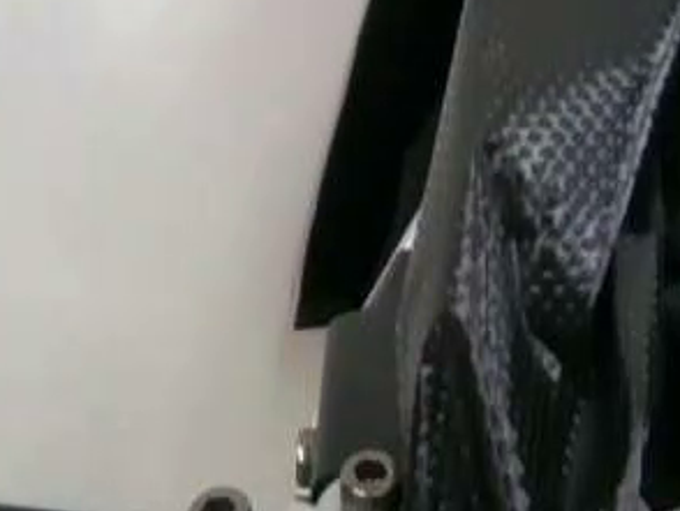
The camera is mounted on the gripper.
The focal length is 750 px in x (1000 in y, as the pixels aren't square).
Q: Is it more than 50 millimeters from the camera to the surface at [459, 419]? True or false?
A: true
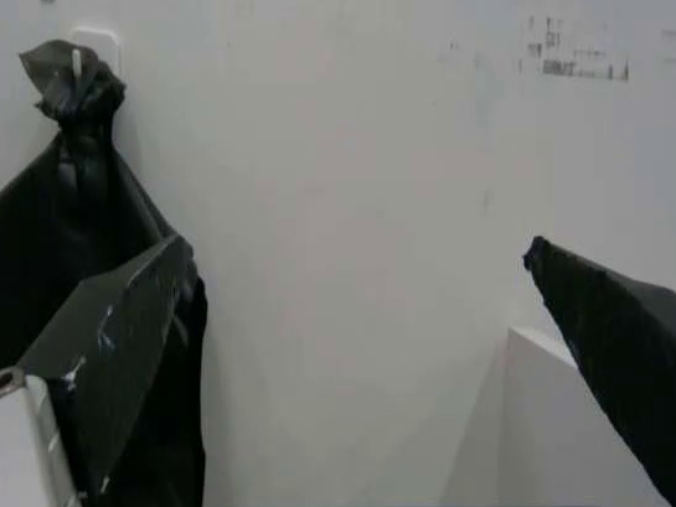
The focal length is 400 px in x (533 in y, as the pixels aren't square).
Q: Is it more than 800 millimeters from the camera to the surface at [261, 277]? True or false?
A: false
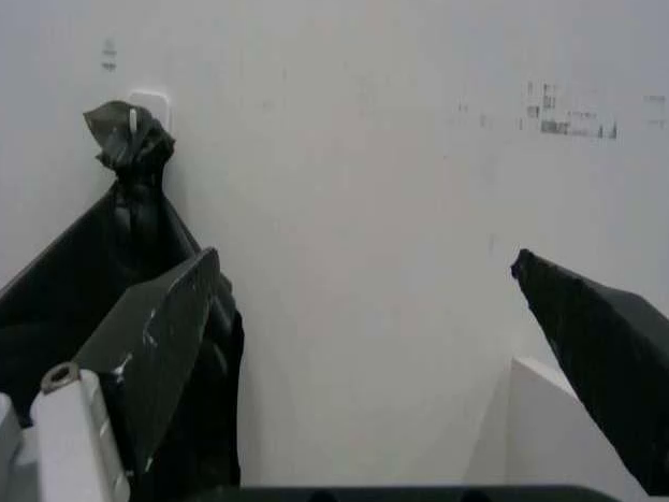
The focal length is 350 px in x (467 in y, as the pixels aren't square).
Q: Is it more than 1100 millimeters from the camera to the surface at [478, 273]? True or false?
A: false
